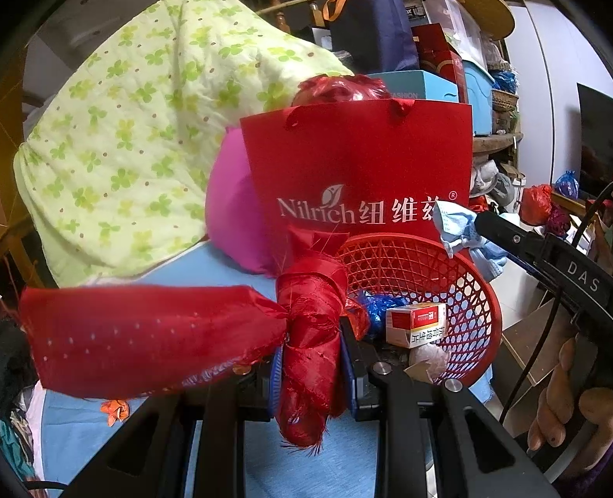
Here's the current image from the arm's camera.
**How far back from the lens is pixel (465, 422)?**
4.2 cm

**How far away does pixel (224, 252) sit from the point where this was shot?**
66.6 cm

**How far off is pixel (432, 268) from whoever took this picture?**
30.5 cm

